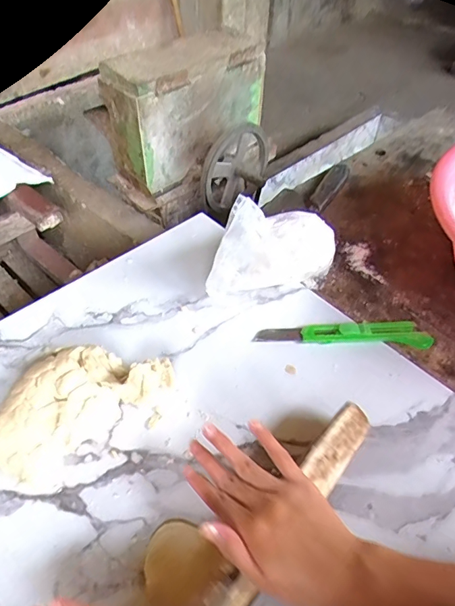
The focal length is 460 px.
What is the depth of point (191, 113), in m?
0.937
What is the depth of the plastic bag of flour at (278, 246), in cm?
54.1
